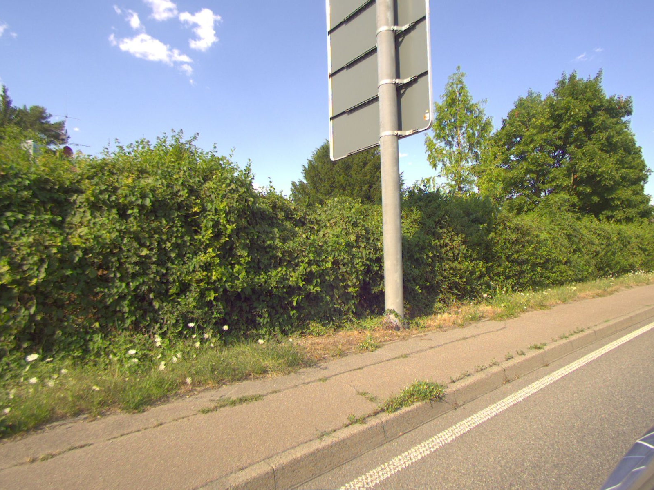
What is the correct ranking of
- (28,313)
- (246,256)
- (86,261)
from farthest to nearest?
(246,256) → (86,261) → (28,313)

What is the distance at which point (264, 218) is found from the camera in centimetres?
617

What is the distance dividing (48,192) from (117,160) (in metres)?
0.86

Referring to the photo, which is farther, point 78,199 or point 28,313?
point 78,199

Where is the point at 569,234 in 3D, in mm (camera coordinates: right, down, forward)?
(7651, -331, 12892)

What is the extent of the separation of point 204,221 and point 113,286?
1235 mm

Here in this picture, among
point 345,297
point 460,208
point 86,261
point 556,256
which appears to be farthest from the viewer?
point 556,256

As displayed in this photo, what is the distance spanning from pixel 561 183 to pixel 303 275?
20.4 metres

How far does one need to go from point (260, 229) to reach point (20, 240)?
2656mm

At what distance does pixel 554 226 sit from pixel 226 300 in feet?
34.5

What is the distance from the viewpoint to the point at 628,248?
16.2 m

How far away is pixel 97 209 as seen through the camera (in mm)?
4643

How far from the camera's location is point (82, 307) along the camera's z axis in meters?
4.31

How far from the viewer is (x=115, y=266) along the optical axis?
4.34 meters

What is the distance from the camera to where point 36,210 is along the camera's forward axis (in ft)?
13.7

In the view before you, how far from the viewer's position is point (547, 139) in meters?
21.8

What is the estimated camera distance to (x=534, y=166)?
2155 centimetres

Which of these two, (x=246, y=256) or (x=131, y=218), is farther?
(x=246, y=256)

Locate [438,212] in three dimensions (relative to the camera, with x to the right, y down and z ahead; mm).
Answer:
(2302, -636, 8409)

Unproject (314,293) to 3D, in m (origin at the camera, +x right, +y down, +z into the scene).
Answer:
(-0.20, 0.70, 6.05)

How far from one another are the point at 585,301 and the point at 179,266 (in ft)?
29.9

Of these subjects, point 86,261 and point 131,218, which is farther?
point 131,218

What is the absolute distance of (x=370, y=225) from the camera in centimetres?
750
